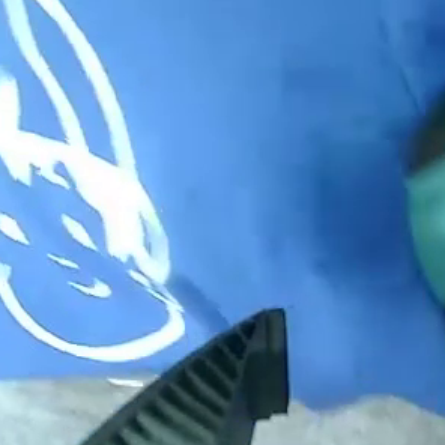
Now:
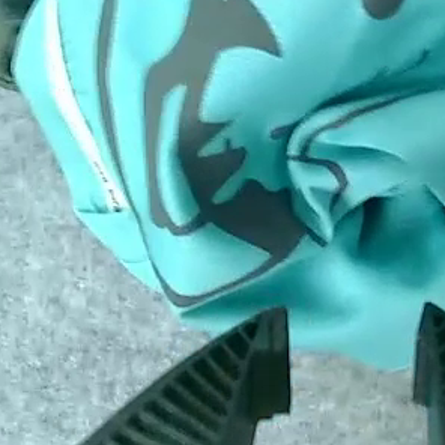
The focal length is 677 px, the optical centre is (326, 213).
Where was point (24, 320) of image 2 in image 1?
out of view
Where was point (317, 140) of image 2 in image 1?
moved
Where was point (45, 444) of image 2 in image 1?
out of view
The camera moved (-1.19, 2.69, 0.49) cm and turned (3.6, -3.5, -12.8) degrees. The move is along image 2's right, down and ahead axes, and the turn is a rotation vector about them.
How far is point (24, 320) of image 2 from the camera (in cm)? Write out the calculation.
Match in image 1: out of view, so can't triangulate
Depth ≈ 28.6 cm
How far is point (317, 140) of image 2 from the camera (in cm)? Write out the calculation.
Match in image 1: it moved, so can't triangulate
Depth ≈ 15.9 cm
